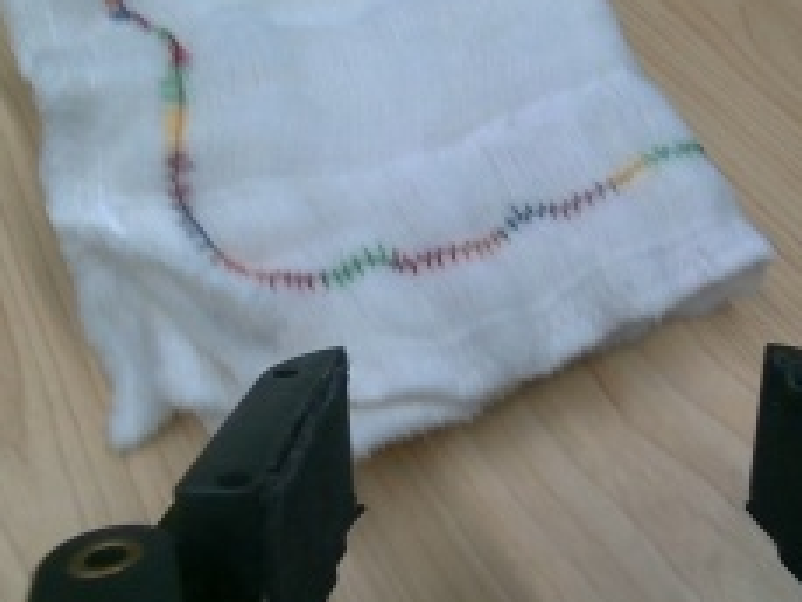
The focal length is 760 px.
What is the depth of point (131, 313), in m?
0.150
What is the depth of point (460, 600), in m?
0.141
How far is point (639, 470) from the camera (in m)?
0.157
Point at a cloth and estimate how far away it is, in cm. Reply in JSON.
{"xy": [372, 162], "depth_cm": 16.8}
